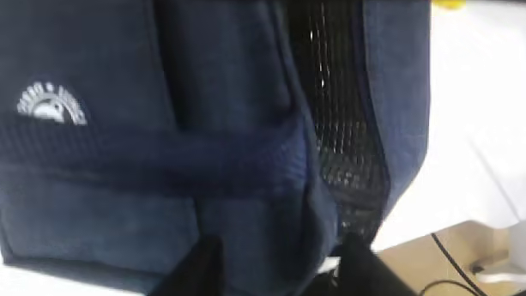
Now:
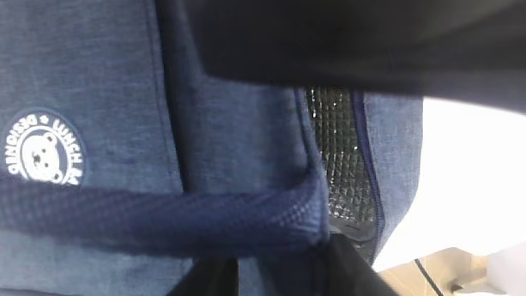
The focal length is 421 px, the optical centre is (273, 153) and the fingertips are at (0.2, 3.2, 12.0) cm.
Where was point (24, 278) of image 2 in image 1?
[45, 245]
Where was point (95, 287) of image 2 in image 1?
[110, 252]
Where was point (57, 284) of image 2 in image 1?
[74, 250]
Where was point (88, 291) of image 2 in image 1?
[104, 256]
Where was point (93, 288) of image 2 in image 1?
[108, 253]
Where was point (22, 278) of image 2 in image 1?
[44, 245]
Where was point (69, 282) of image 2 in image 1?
[86, 248]
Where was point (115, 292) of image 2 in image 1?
[128, 256]
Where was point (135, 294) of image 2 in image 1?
[146, 257]
